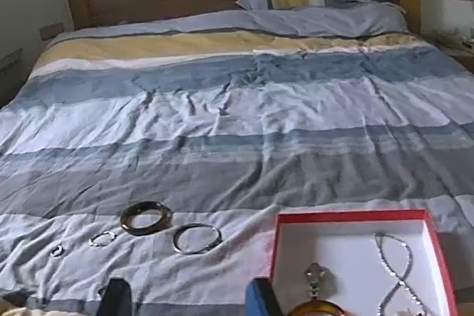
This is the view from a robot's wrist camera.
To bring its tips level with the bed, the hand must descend 25cm.
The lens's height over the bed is 35cm.
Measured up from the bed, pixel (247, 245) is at 0cm.
